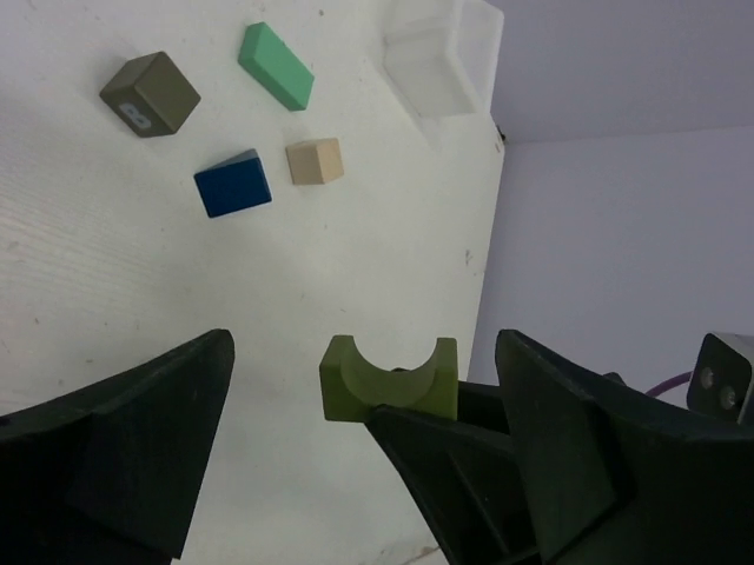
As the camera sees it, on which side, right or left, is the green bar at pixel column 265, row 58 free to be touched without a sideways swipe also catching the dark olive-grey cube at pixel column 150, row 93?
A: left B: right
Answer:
B
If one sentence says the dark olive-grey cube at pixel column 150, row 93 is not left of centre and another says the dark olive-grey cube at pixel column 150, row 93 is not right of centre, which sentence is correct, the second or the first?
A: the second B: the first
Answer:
A
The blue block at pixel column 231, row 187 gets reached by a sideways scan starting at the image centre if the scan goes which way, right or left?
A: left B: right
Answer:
A
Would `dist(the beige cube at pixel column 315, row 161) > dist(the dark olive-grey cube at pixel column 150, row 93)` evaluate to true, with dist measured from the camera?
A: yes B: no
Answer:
A
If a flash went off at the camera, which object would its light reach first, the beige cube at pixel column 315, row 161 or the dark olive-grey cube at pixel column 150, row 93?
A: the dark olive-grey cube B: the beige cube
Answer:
A
